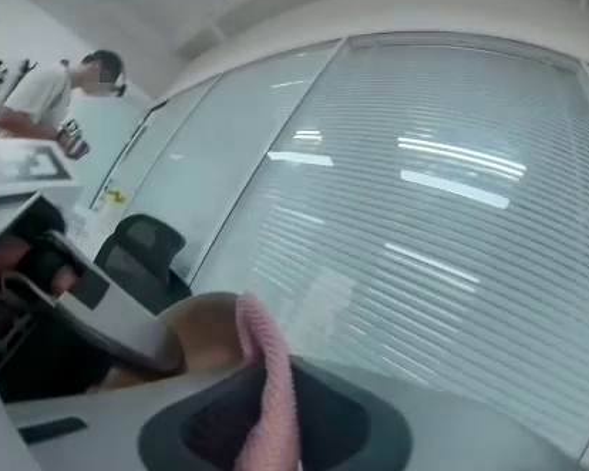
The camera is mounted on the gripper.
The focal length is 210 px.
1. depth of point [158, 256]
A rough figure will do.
61 centimeters
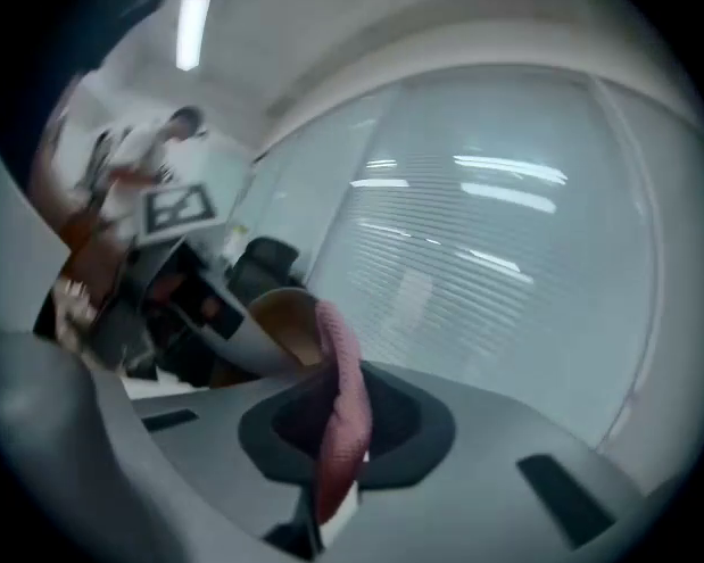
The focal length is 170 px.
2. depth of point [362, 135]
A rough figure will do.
72 centimeters
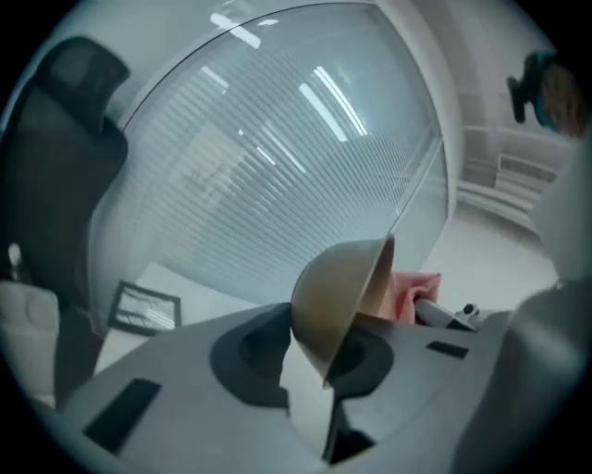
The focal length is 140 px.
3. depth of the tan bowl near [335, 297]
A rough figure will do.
7 centimeters
